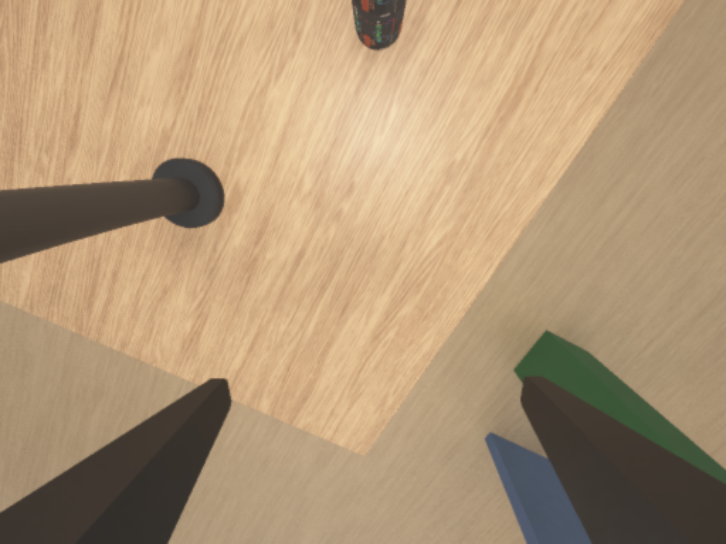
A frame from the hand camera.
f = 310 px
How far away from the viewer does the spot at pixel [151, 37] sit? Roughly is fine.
In camera coordinates, the spot at pixel [151, 37] has a depth of 0.4 meters.

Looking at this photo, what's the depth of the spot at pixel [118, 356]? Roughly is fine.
The estimated depth of the spot at pixel [118, 356] from the camera is 1.6 meters.

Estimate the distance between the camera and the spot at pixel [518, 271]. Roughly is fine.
Measured from the camera, the spot at pixel [518, 271] is 1.3 meters away.

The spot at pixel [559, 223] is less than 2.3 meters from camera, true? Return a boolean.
True

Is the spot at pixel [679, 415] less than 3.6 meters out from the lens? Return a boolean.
True

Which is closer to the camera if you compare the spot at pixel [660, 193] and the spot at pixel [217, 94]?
Of the spot at pixel [660, 193] and the spot at pixel [217, 94], the lower depth value goes to the spot at pixel [217, 94].

